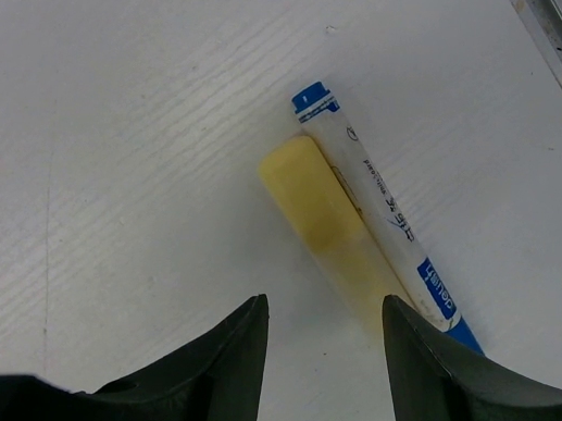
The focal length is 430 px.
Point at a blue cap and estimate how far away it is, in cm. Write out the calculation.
Location: (313, 94)
Edges: (294, 106), (324, 87)
Span in the image = √((324 - 294)² + (106 - 87)²) = 36 px
Physical span ≈ 1.2 cm
Distance from the camera = focal length × physical span / span in the image = 430 × 1.2 / 36 = 14.3 cm
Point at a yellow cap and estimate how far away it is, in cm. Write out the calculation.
Location: (296, 173)
Edges: (279, 147), (339, 244)
Span in the image = √((339 - 279)² + (244 - 147)²) = 114 px
Physical span ≈ 4.2 cm
Distance from the camera = focal length × physical span / span in the image = 430 × 4.2 / 114 = 15.8 cm
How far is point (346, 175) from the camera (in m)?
0.16
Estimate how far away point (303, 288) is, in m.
0.18
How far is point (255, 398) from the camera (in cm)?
12.4
